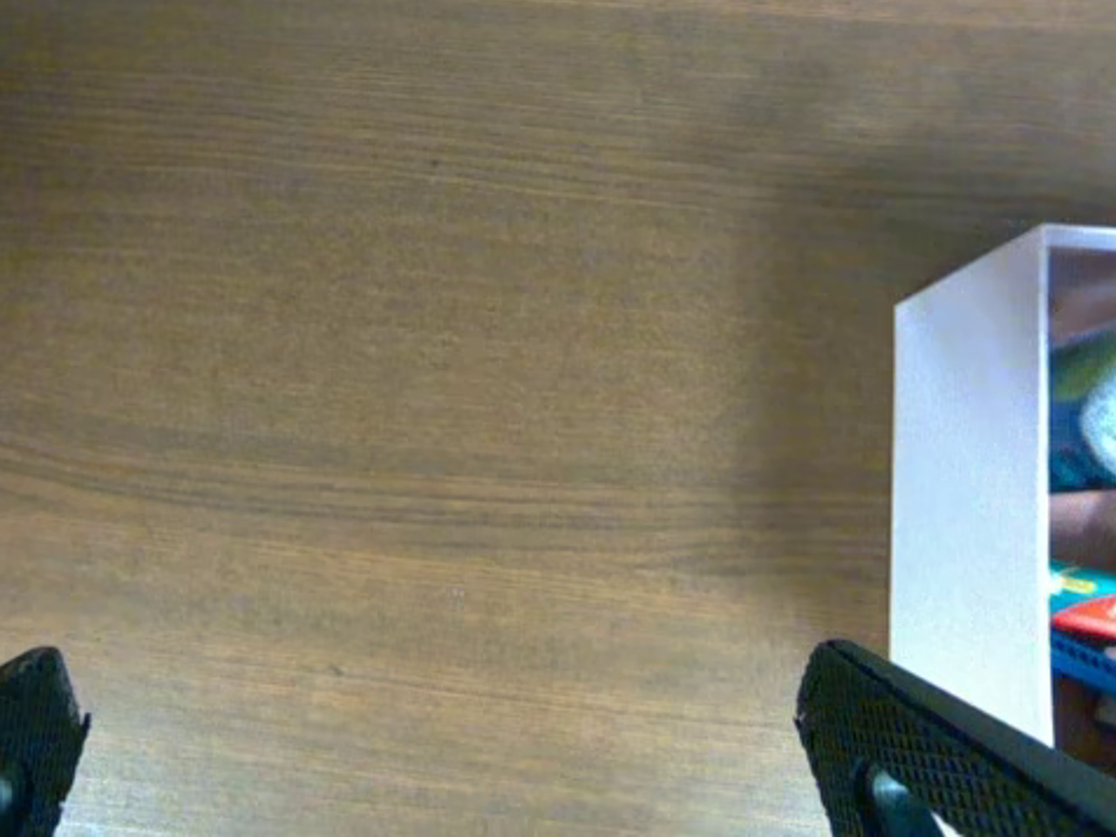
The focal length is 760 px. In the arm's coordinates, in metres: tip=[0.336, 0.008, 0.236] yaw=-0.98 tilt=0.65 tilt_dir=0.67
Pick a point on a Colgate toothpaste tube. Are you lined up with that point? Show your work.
Colgate toothpaste tube: at (1110, 606)
Going straight down, the gripper lands at: (477, 597)
Offset right in the image ≈ 0.246 m
Offset up in the image ≈ 0.000 m
Image right, in the arm's axes = (cos(yaw), sin(yaw)) = (cos(-0.98), sin(-0.98)) = (0.557, -0.830)
Image up, in the arm's axes = (-sin(yaw), cos(yaw)) = (0.830, 0.557)
Move = offset right · image right + offset up · image up = 0.246 · (0.557, -0.830) + 0.000 · (0.830, 0.557) = (0.137, -0.204) m
Goal = tip + move = (0.336, 0.008) + (0.137, -0.204) = (0.473, -0.196) m
Distance to move = √(0.137² + (-0.204)²) = 0.246 m
Lined up (within 0.02 m)? 0.246 ≥ 0.02, so no
